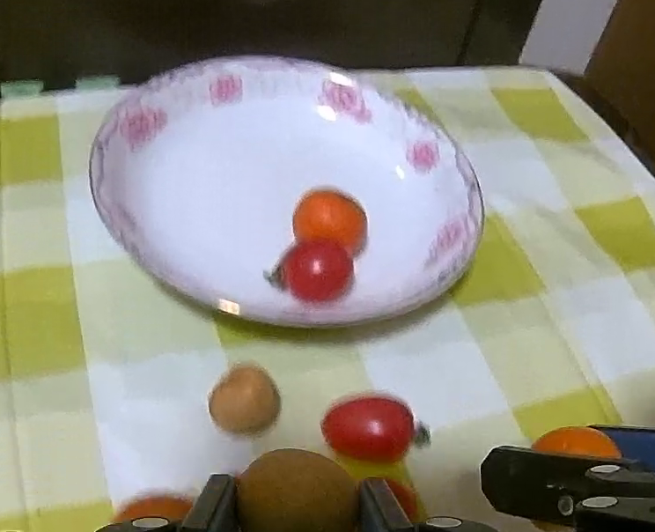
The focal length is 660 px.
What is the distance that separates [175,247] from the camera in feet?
0.928

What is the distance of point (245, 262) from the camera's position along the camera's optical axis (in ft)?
0.950

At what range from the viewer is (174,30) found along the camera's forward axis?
367 mm

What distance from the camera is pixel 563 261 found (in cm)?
34.3

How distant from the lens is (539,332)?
1.004 ft

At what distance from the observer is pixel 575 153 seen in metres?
0.406

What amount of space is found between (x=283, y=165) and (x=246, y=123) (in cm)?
3.4

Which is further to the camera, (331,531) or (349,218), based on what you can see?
(349,218)

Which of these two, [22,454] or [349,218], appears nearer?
[22,454]

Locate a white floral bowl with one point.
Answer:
(201, 161)

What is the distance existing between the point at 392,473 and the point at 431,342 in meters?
0.068

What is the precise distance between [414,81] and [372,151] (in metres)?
0.099

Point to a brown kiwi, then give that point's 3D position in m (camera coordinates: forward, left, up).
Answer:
[298,509], at (0.134, 0.006, -0.052)

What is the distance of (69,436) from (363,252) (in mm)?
155

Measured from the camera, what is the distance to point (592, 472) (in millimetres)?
141

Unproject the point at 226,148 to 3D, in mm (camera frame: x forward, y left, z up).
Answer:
(337, 52, 62)

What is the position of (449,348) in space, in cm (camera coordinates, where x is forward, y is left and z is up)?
(28.8, -5.4, -3.6)

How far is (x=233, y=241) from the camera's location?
29.8 cm

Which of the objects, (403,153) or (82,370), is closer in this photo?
(82,370)
